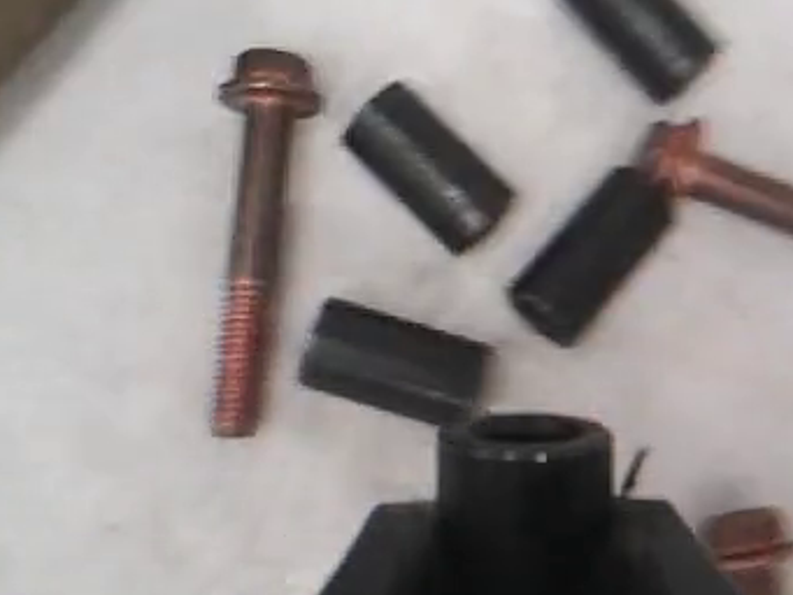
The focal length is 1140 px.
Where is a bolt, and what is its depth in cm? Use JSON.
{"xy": [268, 91], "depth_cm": 23.8}
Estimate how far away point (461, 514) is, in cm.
10.6
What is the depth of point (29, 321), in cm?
24.2
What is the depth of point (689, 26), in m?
0.24
